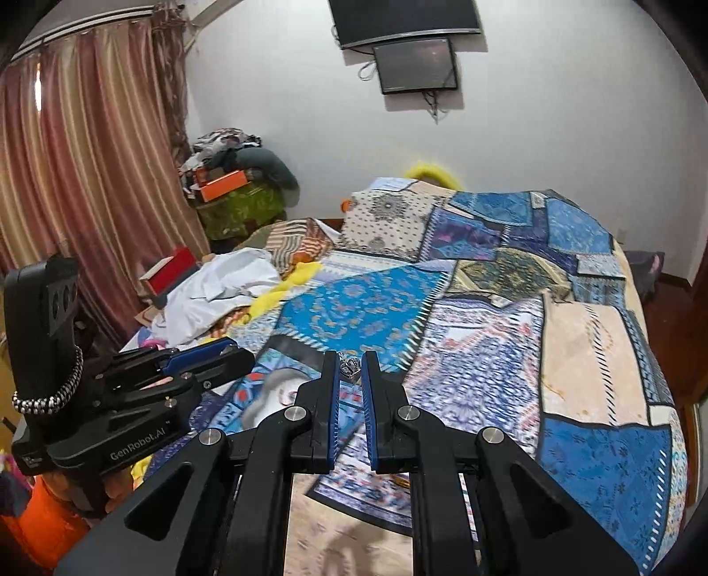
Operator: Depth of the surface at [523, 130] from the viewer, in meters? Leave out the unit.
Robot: 0.974
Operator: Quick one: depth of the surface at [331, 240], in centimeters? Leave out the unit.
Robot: 110.9
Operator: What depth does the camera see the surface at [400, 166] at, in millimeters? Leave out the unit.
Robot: 1411
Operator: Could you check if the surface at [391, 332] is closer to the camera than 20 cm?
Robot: no
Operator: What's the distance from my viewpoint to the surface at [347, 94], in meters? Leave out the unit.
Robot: 1.244
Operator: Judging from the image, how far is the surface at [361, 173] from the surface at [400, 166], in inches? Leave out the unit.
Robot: 9.9
